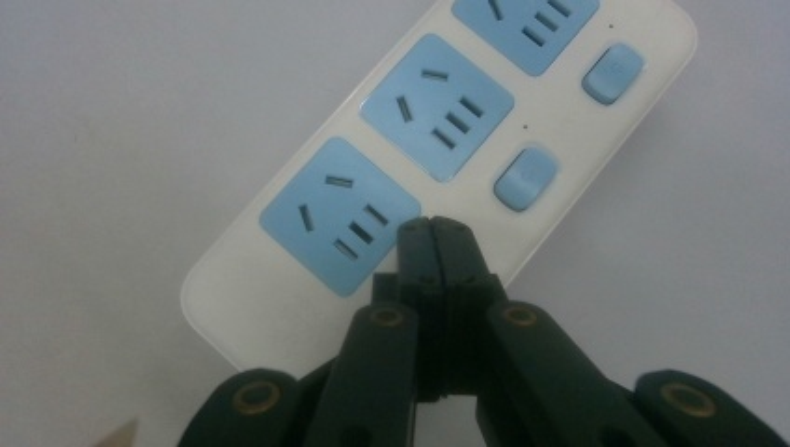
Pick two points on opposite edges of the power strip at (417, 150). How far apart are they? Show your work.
Real size ≈ 6.9 cm
Endpoints: (355, 92), (529, 254)
Apparent size = sqrt((529 - 355)^2 + (254 - 92)^2) = 238 px
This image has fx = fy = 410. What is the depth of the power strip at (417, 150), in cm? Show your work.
Depth = focal length * real size / apparent size = 410 * 6.9 / 238 = 11.9 cm
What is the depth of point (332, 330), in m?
0.11
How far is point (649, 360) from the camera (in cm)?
13.9
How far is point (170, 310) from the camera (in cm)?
13.9
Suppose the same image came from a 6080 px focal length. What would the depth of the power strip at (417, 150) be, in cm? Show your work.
Depth = focal length * real size / apparent size = 6080 * 6.9 / 238 = 176.3 cm
